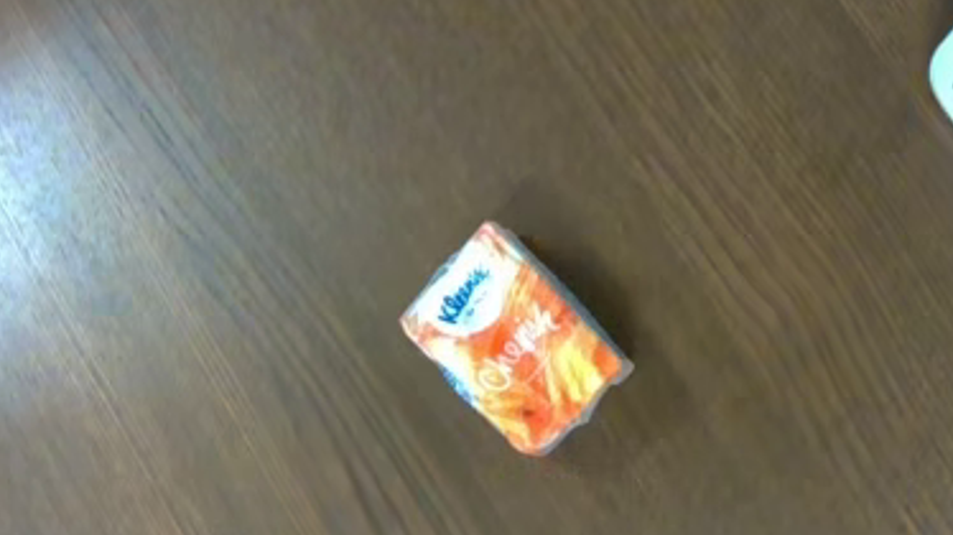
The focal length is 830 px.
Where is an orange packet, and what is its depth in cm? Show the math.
Pixel: (515, 342)
Opposite edges: (441, 269), (587, 415)
Size in the image = √((587 - 441)² + (415 - 269)²) = 206 px
Real size ≈ 7.7 cm
Distance = focal length · real size / size in the image = 830 · 7.7 / 206 = 31.0 cm
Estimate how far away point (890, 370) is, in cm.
31.1
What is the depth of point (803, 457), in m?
0.313
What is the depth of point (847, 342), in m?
0.313
